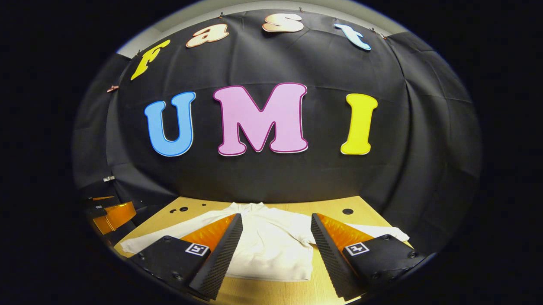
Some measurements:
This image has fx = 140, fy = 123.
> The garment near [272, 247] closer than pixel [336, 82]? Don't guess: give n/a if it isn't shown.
yes
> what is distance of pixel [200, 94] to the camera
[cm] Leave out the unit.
47.6
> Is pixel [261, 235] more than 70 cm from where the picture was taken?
no
